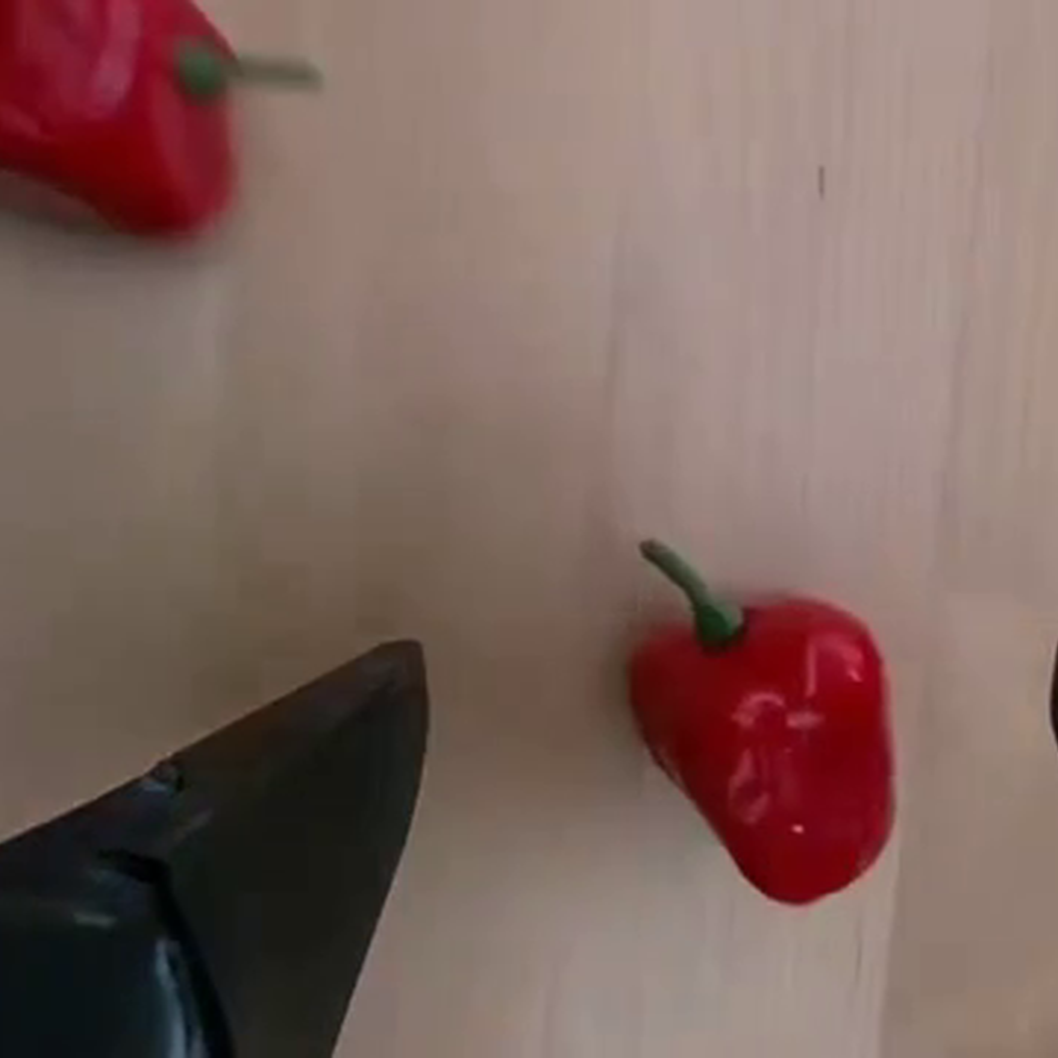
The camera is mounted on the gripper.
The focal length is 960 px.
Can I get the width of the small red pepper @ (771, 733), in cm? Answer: roughly 2.9 centimetres
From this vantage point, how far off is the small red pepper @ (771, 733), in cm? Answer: About 10.3 centimetres.
